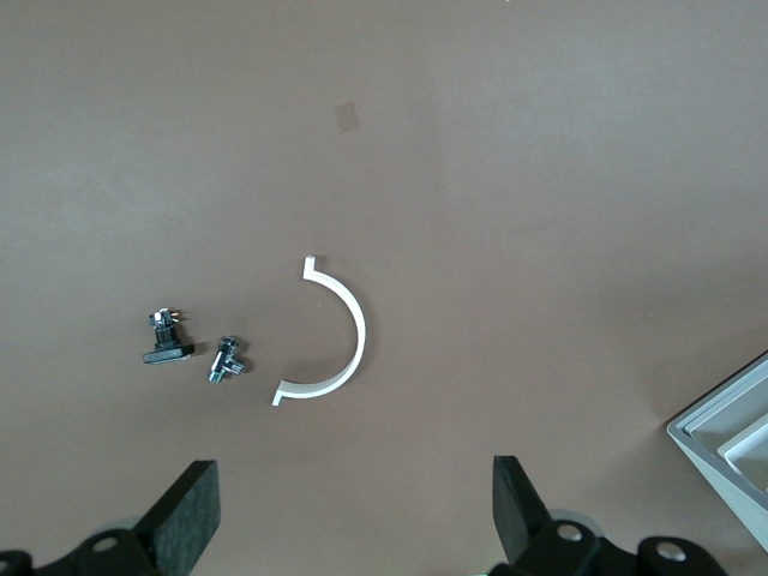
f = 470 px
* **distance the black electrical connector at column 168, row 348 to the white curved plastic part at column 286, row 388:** 5.8 inches.
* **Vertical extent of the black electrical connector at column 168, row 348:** 1.0 inches.
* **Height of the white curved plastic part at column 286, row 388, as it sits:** 0.7 inches.
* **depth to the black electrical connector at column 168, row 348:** 21.8 inches.
